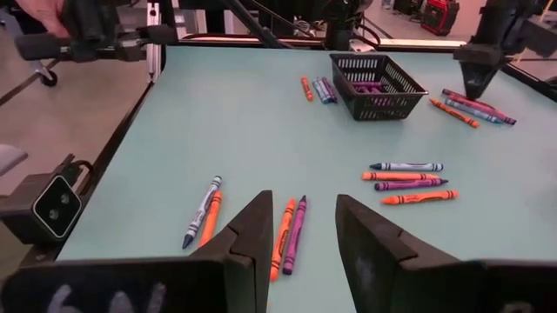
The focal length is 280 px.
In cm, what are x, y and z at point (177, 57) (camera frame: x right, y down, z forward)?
(-21.1, -20.1, 55.9)

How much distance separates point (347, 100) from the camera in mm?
438

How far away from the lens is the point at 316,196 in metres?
0.305

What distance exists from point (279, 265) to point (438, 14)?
4.289m

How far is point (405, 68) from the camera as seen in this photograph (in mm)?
591

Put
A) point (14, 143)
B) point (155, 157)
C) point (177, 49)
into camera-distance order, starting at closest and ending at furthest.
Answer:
point (155, 157)
point (177, 49)
point (14, 143)

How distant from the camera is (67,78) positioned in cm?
224.4

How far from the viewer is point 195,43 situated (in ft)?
1.998

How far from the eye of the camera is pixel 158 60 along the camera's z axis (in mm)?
509

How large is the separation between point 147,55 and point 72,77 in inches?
92.13

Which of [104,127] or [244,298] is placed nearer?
[244,298]

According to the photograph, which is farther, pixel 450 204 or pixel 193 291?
pixel 450 204

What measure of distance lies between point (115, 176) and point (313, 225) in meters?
0.223

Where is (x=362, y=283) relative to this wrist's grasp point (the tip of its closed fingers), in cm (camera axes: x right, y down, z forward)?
(1.2, 1.8, -2.8)

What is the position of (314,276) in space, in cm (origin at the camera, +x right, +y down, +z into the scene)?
(2.6, 9.9, 23.7)

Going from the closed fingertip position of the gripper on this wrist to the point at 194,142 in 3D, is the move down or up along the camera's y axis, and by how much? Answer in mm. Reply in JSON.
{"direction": "up", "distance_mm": 40}

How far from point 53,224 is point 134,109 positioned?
232 mm

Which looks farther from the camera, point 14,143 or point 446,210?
point 14,143

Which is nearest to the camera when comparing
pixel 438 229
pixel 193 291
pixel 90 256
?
pixel 193 291

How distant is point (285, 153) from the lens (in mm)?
359

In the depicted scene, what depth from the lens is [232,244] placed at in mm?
66

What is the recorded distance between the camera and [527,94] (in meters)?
0.531

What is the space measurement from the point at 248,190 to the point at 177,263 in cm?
27.1

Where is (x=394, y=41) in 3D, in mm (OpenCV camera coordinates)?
(274, -288, 689)

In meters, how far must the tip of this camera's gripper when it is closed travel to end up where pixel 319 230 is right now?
0.173

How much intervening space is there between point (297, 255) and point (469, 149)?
298mm

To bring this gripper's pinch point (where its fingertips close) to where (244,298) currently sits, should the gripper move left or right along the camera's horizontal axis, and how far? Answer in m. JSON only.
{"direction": "left", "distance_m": 0.019}
